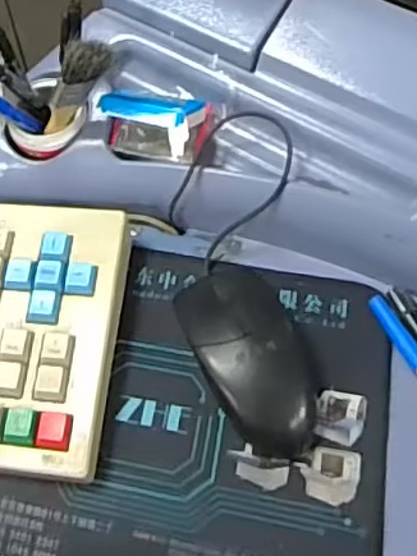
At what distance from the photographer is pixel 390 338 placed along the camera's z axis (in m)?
0.445

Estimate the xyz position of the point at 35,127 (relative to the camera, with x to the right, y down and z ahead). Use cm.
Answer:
(-11.5, -10.0, 46.7)

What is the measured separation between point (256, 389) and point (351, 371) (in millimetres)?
66

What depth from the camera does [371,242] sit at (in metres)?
0.463

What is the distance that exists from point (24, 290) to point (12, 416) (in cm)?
7.4

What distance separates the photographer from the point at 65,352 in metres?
0.420

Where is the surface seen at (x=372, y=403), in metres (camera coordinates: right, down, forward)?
(0.093, 0.070, 0.436)

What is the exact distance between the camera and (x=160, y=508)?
16.22 inches

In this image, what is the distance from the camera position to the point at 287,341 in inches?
16.53

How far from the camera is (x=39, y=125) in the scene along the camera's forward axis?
1.540ft

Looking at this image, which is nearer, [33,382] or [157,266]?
[33,382]

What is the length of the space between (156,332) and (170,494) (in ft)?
0.310

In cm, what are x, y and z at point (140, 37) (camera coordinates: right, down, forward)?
(-4.6, -16.3, 47.4)

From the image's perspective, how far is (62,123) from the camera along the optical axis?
0.467 meters

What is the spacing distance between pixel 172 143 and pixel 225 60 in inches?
2.53

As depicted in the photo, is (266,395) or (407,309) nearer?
(266,395)

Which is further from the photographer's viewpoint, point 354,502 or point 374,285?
point 374,285

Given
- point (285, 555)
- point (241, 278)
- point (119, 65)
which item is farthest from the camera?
point (119, 65)

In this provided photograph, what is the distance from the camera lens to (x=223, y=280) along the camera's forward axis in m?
0.445

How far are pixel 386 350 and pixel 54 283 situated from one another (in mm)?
202

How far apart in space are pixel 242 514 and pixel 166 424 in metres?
0.062

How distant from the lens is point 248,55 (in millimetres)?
459

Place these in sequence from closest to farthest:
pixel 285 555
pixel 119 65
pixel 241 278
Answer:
pixel 285 555 → pixel 241 278 → pixel 119 65
